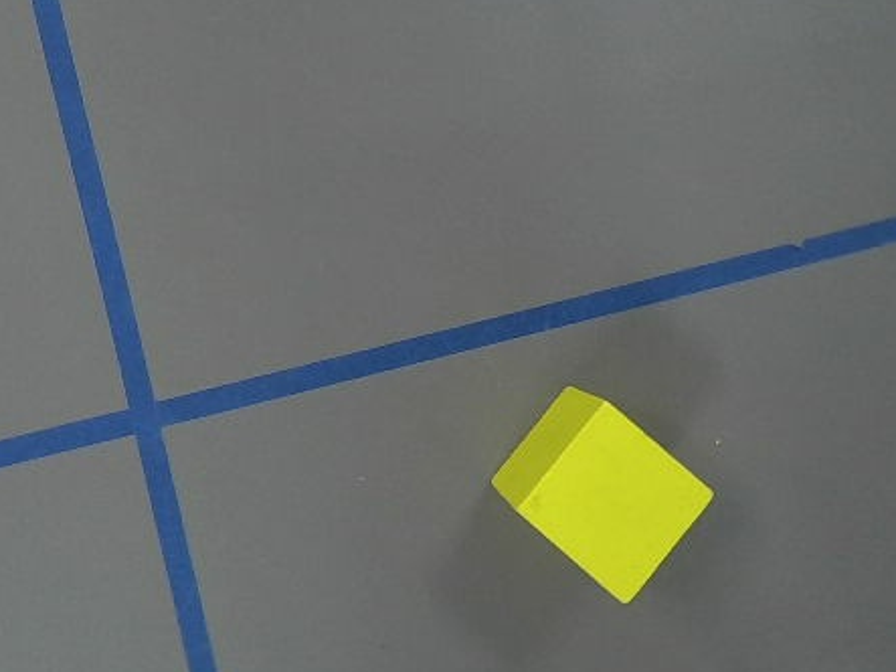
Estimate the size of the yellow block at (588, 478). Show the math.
Real span ≈ 6.3 cm
Endpoints: (533, 431), (671, 550)
Span in pixels = √((671 - 533)² + (550 - 431)²) = 182 px
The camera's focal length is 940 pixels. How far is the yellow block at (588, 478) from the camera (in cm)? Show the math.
Depth = focal length · real span / span in pixels = 940 · 6.3 / 182 = 32.5 cm
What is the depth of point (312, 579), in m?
0.361
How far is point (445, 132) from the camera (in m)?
0.369
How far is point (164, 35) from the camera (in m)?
0.361
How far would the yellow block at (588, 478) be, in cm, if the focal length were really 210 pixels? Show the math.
Depth = focal length · real span / span in pixels = 210 · 6.3 / 182 = 7.3 cm
